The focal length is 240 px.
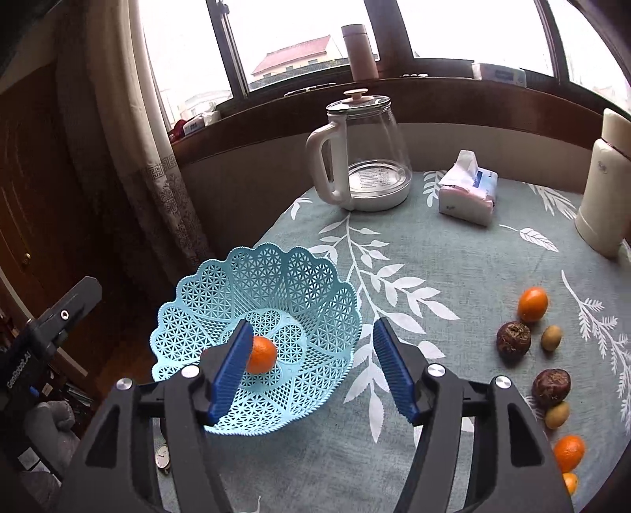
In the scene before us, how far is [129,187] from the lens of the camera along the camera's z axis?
30.34 inches

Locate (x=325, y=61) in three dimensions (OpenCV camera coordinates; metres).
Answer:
(0.038, -0.612, 0.561)

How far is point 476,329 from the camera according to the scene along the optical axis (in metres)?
0.20

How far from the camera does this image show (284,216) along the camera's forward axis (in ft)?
1.48

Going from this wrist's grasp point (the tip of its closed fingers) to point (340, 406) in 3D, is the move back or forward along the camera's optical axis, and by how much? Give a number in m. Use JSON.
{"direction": "forward", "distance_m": 0.061}

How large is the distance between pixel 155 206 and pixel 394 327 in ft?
3.39

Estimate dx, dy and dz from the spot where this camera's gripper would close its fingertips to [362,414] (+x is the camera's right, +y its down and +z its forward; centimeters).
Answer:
(4.2, 9.8, 5.0)

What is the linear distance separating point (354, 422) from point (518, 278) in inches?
10.11

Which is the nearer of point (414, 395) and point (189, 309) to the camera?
point (414, 395)

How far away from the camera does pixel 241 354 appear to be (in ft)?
0.32

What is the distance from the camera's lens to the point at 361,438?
16.2cm

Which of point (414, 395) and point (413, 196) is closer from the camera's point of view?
point (414, 395)

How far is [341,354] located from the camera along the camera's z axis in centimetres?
20.6

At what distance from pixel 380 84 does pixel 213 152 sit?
23.16 inches

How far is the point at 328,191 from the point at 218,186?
614 millimetres

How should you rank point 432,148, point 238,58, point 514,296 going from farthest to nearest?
point 238,58
point 432,148
point 514,296

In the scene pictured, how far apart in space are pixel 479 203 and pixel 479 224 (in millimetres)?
37

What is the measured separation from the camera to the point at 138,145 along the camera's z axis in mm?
655

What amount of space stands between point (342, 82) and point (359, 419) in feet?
2.42

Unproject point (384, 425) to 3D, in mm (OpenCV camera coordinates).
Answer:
(60, 140, 166)

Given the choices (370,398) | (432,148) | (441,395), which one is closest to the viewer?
(441,395)

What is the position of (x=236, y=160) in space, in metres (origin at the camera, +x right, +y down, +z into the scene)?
(-0.255, -0.332, 0.731)

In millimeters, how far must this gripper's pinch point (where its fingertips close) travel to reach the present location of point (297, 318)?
149

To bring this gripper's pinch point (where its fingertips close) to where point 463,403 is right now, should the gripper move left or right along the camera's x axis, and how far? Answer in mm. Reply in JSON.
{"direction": "right", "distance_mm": 46}

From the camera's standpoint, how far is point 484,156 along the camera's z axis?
1.449ft

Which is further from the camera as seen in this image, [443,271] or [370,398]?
[443,271]

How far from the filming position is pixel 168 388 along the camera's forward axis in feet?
0.20
